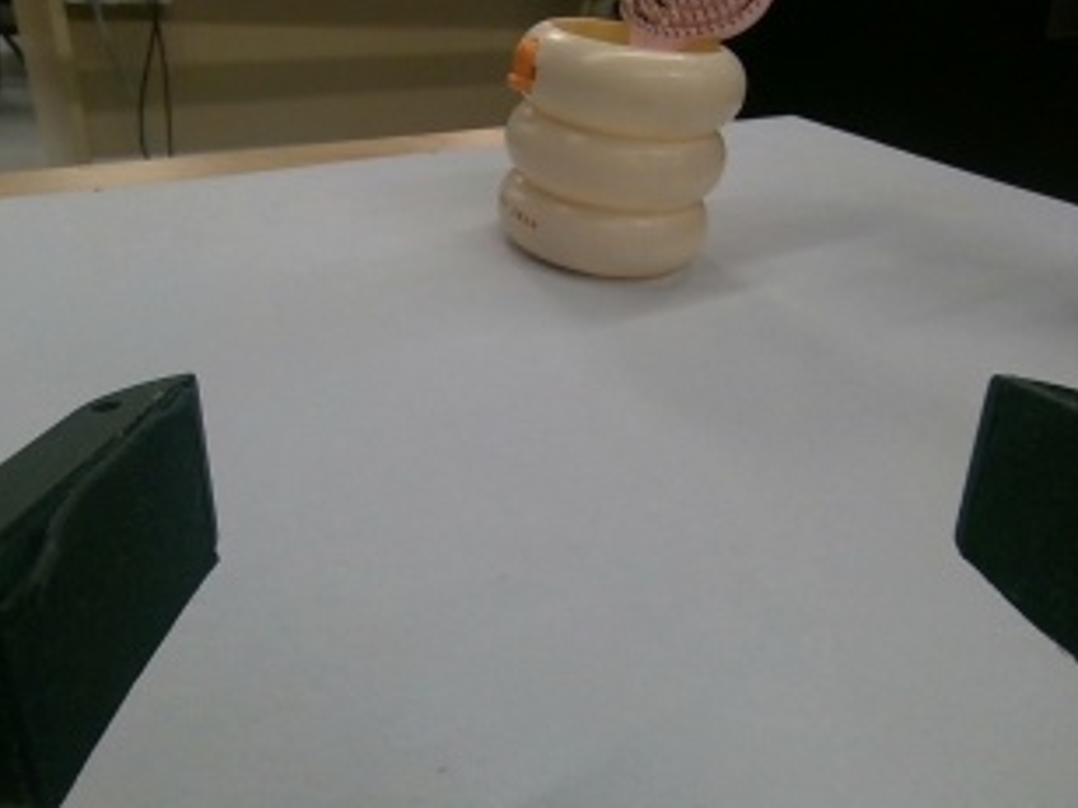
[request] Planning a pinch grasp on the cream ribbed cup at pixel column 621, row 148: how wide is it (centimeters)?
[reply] 9.7 cm
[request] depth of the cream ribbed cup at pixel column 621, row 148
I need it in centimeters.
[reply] 32.0 cm
